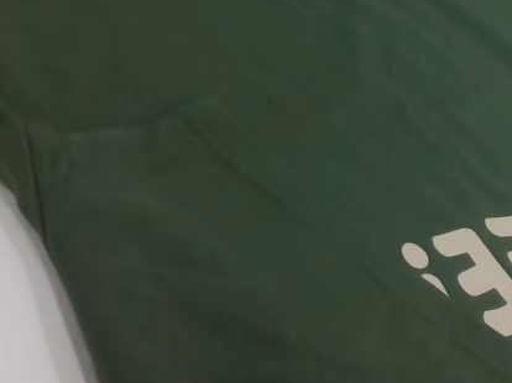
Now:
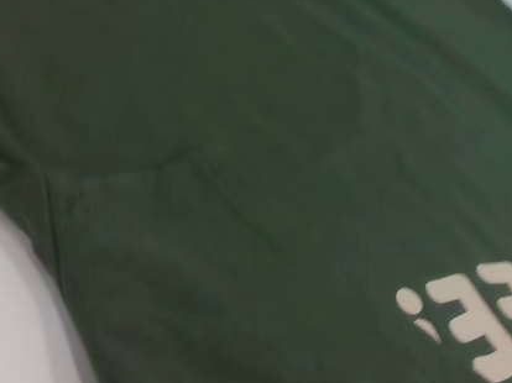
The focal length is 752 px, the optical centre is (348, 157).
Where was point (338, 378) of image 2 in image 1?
[341, 333]
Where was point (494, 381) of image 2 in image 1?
[505, 334]
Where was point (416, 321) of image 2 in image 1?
[422, 276]
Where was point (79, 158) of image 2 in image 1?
[63, 112]
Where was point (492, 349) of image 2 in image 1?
[503, 302]
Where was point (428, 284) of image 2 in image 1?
[434, 238]
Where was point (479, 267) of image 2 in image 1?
[486, 221]
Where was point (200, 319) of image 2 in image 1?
[195, 274]
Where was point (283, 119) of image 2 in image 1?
[279, 73]
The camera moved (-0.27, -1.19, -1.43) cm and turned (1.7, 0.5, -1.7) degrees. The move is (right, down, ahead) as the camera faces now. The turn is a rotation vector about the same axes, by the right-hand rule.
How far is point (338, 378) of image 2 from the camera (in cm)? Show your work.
In image 1: (341, 333)
Lens distortion: small
With the camera's turn undone = (341, 333) rotated by (-1.7, -0.5, 1.7) degrees = (329, 356)
Parallax in y = 356 - 378 = -22 px
Pixels from centre = 356 - 157 = 199 px
Depth = (focal length * move down - pixels from centre * move ahead) / parallax = (752 * (-1.19) - 199 * (-1.43)) / (-22) = (-894.88 - (-284.57)) / (-22) = -610.31 / (-22) = 27.7 cm
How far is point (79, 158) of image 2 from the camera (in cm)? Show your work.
In image 1: (63, 112)
Lens distortion: small
With the camera's turn undone = (63, 112) rotated by (-1.7, -0.5, 1.7) degrees = (57, 126)
Parallax in y = 126 - 158 = -32 px
Pixels from centre = 126 - 157 = -31 px
Depth = (focal length * move down - pixels from centre * move ahead) / parallax = (752 * (-1.19) - (-31) * (-1.43)) / (-32) = (-894.88 - 44.33) / (-32) = -939.21 / (-32) = 29.4 cm
